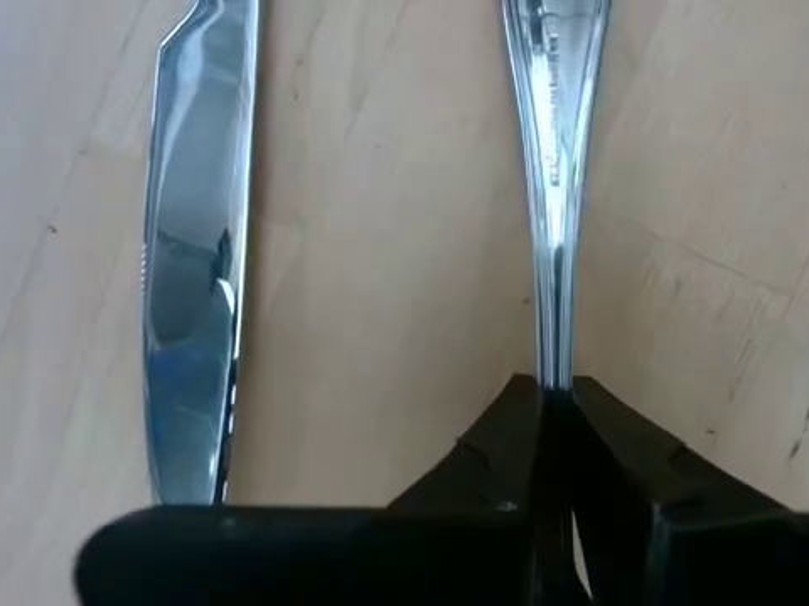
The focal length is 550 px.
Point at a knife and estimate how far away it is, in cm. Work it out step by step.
Pixel: (192, 268)
Edges: (145, 248), (246, 254)
Apparent span = √((246 − 145)² + (254 − 248)²) = 101 px
Actual span ≈ 1.9 cm
Depth = focal length × actual span ÷ apparent span = 550 × 1.9 ÷ 101 = 10.3 cm
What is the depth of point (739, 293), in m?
0.104
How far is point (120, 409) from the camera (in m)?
0.104
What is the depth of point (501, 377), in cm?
10.4
